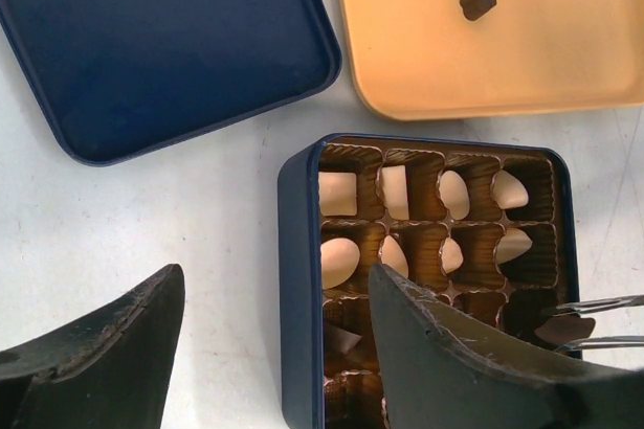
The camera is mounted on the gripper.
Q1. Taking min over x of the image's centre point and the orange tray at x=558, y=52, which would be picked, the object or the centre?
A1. The centre

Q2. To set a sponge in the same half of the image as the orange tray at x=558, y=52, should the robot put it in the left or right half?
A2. Right

